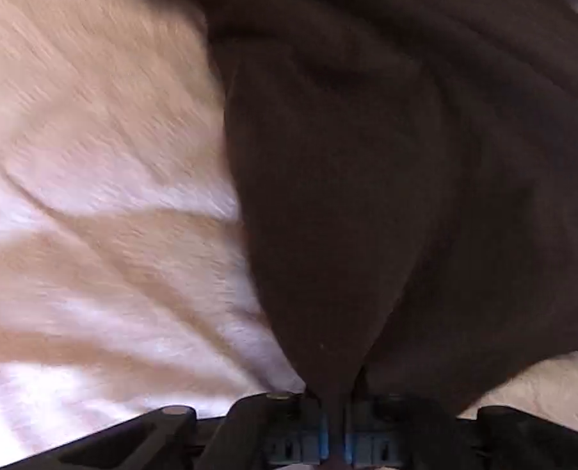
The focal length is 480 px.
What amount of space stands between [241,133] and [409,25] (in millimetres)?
125

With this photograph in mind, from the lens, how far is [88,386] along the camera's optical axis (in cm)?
16.7

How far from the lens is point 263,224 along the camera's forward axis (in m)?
0.20

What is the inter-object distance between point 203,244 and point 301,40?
0.384ft

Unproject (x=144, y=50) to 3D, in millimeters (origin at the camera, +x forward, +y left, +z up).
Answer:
(220, 74, 92)

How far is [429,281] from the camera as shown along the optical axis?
20.8cm

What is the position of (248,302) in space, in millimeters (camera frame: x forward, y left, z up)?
(195, 17, -28)

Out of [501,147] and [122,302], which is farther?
[501,147]

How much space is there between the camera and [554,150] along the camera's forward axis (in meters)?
0.26

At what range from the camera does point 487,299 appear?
208 millimetres

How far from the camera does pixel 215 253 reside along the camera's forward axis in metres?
0.20

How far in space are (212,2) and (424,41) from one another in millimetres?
122

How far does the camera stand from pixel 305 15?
237mm

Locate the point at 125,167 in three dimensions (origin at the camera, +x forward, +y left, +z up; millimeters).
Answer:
(199, 72, 30)

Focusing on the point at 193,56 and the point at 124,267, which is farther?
the point at 193,56

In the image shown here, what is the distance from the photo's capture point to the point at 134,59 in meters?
0.22

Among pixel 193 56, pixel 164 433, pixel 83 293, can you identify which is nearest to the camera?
pixel 164 433

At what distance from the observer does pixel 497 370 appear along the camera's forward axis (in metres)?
0.20

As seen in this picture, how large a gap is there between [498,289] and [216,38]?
0.19 m

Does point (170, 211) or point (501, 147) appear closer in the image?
point (170, 211)

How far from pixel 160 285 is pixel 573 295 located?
204 millimetres

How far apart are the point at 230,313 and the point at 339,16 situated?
0.17m

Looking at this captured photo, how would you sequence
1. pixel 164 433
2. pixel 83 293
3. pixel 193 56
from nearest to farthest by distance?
pixel 164 433 → pixel 83 293 → pixel 193 56
